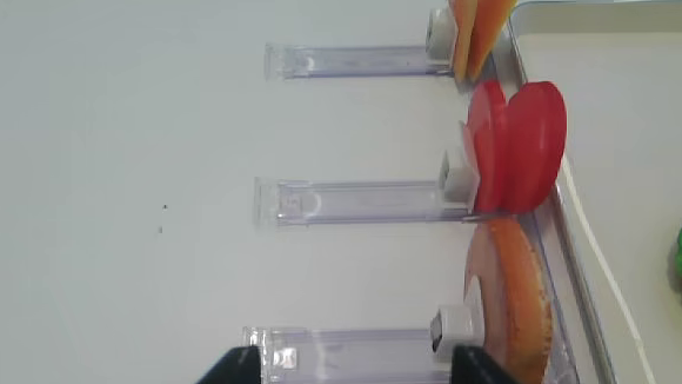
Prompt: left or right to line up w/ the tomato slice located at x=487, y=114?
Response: Easy: right.

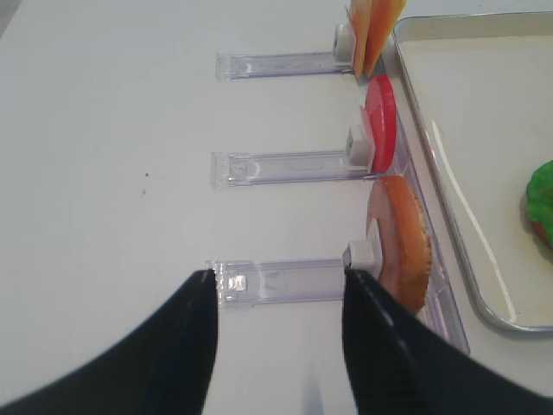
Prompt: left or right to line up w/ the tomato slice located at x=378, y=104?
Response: Easy: right.

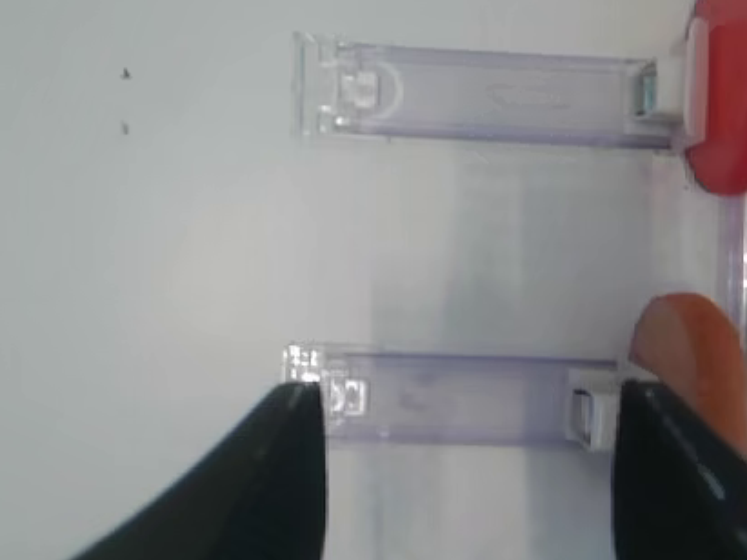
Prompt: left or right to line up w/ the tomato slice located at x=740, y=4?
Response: Easy: right.

